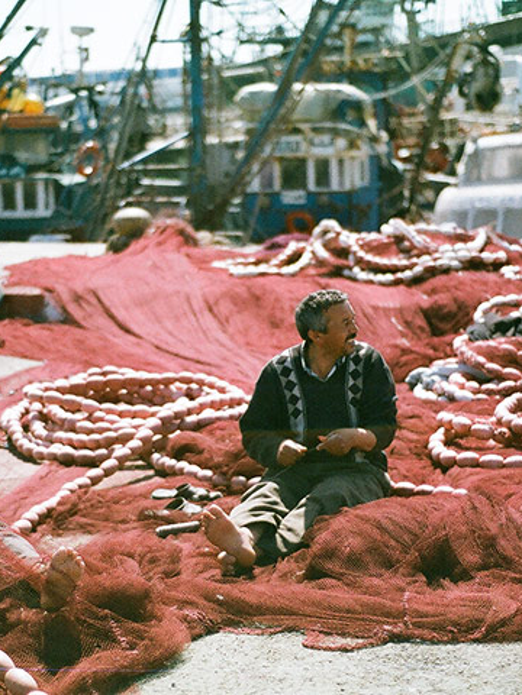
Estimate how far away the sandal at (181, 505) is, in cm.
492.6
